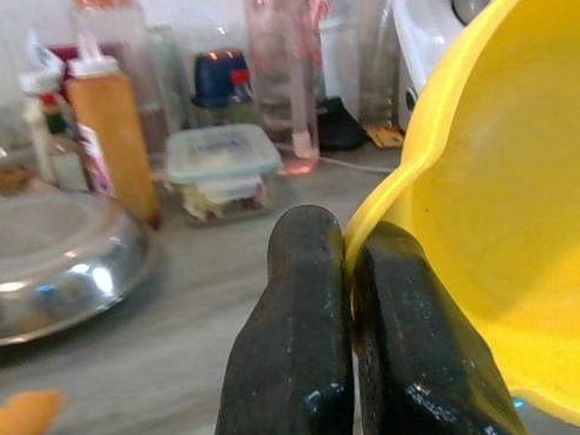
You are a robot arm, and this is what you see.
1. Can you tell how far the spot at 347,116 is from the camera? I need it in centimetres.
63.2 centimetres.
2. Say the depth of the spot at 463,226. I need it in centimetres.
13.9 centimetres.
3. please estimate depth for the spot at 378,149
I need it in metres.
0.624 metres.
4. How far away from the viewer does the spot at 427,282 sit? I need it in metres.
0.071 metres.
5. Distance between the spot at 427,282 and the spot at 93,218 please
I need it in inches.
13.9 inches.
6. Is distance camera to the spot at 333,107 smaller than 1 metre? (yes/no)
Yes.
